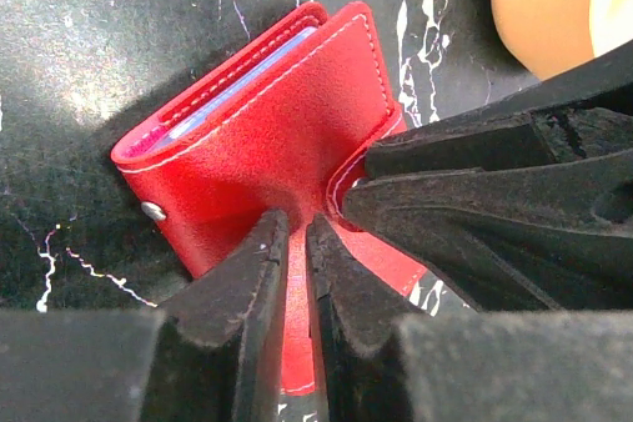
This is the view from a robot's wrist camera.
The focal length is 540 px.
(1) sideways move needed to align with the red card holder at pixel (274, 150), in metres? Just the number. Use signs: + is right.
Solution: -0.005
(2) How far from the camera would you say the red card holder is, in metres? Just the number.
Solution: 0.140
